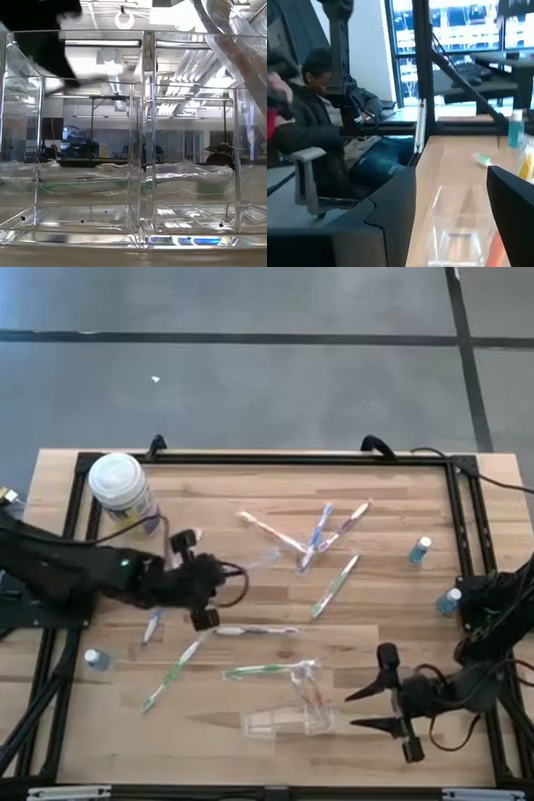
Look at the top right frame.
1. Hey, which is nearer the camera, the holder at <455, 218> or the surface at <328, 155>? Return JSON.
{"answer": "holder at <455, 218>"}
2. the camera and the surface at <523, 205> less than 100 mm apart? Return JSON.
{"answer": true}
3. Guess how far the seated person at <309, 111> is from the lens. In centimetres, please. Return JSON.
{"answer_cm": 119.8}
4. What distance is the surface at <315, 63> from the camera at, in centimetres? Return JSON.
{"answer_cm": 119.3}
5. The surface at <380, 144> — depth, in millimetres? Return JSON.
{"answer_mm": 1308}
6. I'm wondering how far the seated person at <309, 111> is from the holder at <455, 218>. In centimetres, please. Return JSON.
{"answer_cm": 100.4}
